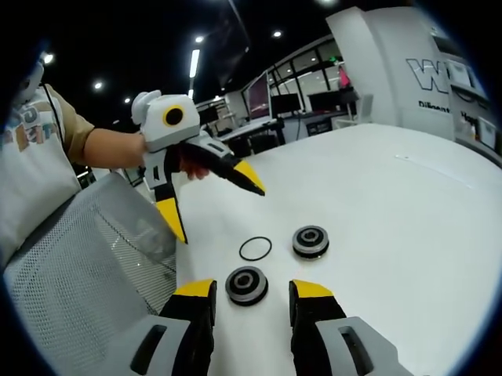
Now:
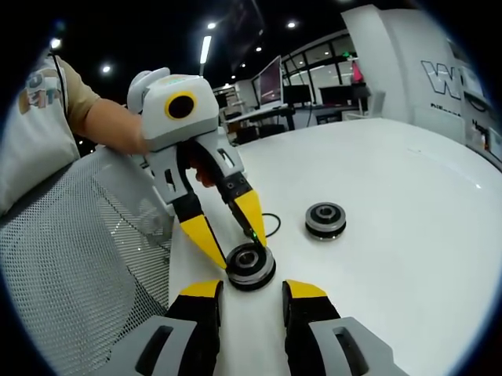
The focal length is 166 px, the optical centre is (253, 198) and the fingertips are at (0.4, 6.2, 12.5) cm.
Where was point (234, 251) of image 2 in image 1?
[233, 273]
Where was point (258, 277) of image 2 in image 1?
[253, 295]
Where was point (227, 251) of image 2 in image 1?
[226, 274]
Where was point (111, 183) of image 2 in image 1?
[112, 209]
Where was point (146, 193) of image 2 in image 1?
[143, 214]
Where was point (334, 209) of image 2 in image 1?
[317, 232]
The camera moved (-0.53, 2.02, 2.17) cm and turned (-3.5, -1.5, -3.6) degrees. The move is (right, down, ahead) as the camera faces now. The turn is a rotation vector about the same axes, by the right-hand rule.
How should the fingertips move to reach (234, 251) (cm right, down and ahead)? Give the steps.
Same point in image 1: (233, 273)
Lens distortion: too large to triangulate
Depth by eye ~ 14.1 cm
Right of the camera = (x - centre x) * depth / focal length = (234 - 253) * 14.1 / 166 = -1.6 cm
Down from the camera = (y - centre y) * depth / focal length = (251 - 198) * 14.1 / 166 = 4.5 cm
From the fingertips = (right, down, depth) - fingertips = (-1.6, 4.5, 14.1) - (0.4, 6.2, 12.5) = (-2.0, -1.7, 1.6) cm
Would closing now pinch that exact spot? no
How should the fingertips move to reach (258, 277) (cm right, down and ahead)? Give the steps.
Same point in image 1: (253, 295)
Lens distortion: too large to triangulate
Depth by eye ~ 11.5 cm
Right of the camera ~ 0.4 cm
Down from the camera ~ 5.9 cm
From the fingertips = (right, down, depth) - fingertips = (0.4, 5.9, 11.5) - (0.4, 6.2, 12.5) = (0.0, -0.3, -1.0) cm
Would closing now pinch that exact spot? yes
